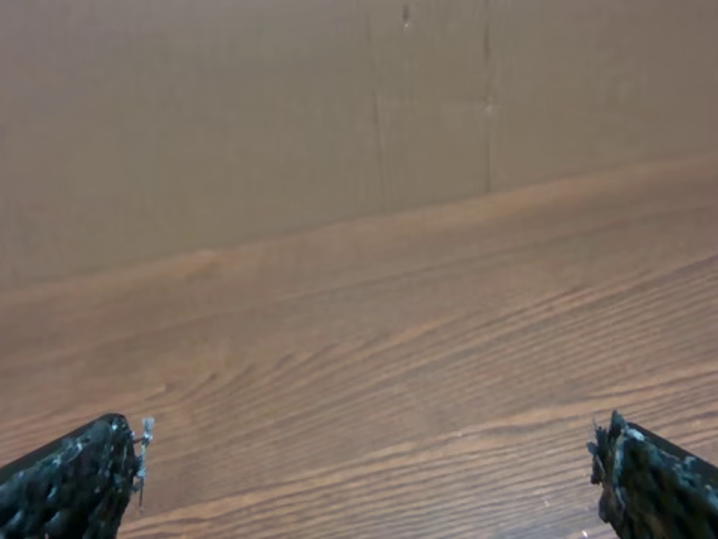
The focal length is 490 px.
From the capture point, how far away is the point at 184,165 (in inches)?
22.40

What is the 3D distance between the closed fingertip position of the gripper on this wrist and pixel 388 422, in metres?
0.24

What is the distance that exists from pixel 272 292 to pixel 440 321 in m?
0.18

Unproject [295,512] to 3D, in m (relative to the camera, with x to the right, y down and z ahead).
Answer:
(-0.036, 0.138, 0.275)

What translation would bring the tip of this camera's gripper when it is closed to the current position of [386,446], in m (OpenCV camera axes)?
(0.016, 0.078, 0.212)

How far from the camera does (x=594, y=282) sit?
0.43 metres

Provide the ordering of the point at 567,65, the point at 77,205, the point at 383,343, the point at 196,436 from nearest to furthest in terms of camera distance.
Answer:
the point at 196,436 < the point at 383,343 < the point at 77,205 < the point at 567,65

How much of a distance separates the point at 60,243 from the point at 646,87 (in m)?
0.77

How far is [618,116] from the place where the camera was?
0.65 m

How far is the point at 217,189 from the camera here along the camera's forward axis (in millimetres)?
587

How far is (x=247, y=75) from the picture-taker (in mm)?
542

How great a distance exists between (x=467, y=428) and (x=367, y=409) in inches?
2.74

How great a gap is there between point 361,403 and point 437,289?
0.15 meters

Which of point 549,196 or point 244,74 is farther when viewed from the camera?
point 549,196

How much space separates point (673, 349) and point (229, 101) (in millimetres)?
494

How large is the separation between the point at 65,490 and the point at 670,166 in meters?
0.77

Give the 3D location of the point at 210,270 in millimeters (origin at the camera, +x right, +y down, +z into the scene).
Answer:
(-170, 1, 562)

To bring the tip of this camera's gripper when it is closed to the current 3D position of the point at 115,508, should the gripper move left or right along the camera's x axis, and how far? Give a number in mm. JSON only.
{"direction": "left", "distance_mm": 47}

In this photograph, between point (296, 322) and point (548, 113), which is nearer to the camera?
point (296, 322)

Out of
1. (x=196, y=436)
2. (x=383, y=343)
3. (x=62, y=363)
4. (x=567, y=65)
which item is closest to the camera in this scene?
(x=196, y=436)

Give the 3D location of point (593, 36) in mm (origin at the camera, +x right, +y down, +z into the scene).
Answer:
(294, -292, 597)

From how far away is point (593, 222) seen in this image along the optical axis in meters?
0.54

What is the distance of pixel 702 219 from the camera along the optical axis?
510 mm

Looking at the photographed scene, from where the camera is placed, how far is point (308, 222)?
62.7 cm

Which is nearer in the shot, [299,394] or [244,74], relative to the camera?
[299,394]

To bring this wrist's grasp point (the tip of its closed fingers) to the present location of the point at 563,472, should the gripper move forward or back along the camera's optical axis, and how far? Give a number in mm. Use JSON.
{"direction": "forward", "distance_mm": 178}

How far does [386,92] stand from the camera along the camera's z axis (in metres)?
0.58
